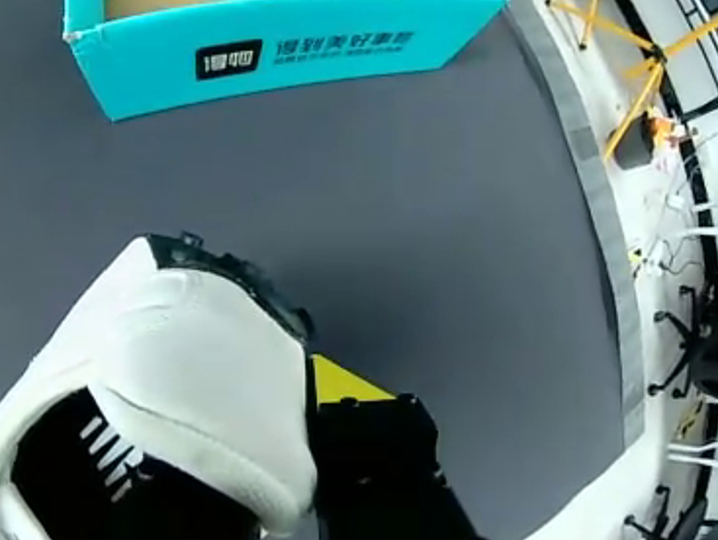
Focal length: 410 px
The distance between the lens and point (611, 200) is 22.9 in.
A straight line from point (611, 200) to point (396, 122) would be 16.0 in long.
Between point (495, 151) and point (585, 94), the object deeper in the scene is point (585, 94).
